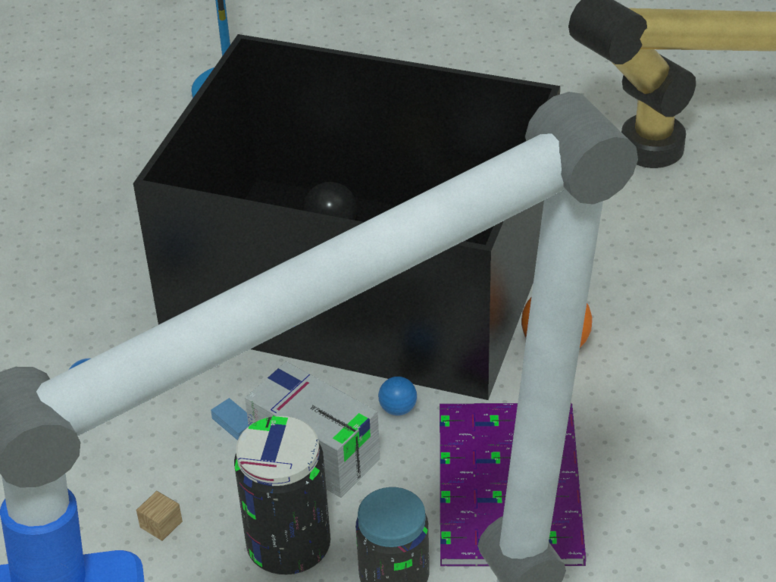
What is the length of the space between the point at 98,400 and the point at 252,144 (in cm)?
102.9

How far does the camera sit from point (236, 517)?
1.634 meters

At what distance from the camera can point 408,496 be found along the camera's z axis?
151.9cm

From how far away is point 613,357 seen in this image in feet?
5.871

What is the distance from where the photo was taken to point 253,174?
6.653ft

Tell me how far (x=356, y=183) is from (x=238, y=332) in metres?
0.989

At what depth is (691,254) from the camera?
1915mm

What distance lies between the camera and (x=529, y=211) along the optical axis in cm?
176.7

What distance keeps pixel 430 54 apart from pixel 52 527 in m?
1.330

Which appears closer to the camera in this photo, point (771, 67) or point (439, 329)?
point (439, 329)

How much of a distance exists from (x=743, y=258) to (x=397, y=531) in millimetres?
652

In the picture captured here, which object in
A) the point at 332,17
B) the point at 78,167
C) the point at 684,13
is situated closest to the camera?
the point at 684,13

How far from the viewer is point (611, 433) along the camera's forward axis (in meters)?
1.704

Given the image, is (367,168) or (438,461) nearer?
(438,461)

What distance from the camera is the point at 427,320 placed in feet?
5.553

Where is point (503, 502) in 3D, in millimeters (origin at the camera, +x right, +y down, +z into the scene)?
(119, 218, 1623)

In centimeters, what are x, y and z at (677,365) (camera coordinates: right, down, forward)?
(32.7, 8.4, 177.7)

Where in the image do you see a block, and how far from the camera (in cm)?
[159, 515], 159.9 cm

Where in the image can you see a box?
[329,418]
